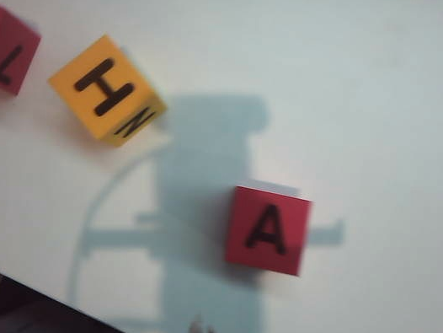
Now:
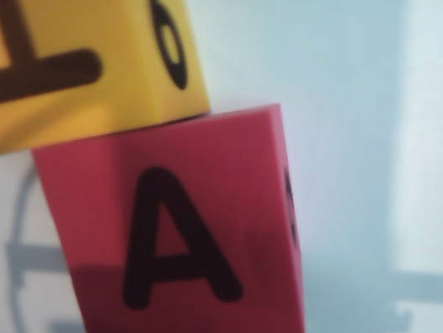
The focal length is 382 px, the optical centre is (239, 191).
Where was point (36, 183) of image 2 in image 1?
[61, 141]
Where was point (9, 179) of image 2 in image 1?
[47, 140]
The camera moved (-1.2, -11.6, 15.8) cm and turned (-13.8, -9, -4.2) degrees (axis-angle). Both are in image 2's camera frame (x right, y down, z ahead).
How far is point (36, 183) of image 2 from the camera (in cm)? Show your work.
Match in image 1: (61, 141)
Lens distortion: small
With the camera's turn undone = (61, 141) rotated by (13.8, 9, 4.2) degrees = (128, 37)
Shift in y = 37 − 183 = -146 px
Pixels from centre = 37 − 191 = -154 px
Depth = (focal length × move down − pixels from centre × move ahead) ÷ shift = (382 × (-11.6) − (-154) × 15.8) ÷ (-146) = (-4431.2 − (-2433.2)) ÷ (-146) = -1998 ÷ (-146) = 13.7 cm
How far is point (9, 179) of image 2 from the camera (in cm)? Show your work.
Match in image 1: (47, 140)
Lens distortion: small
With the camera's turn undone = (47, 140) rotated by (13.8, 9, 4.2) degrees = (115, 36)
Shift in y = 36 − 179 = -143 px
Pixels from centre = 36 − 191 = -155 px
Depth = (focal length × move down − pixels from centre × move ahead) ÷ shift = (382 × (-11.6) − (-155) × 15.8) ÷ (-143) = (-4431.2 − (-2449)) ÷ (-143) = -1982.2 ÷ (-143) = 13.9 cm
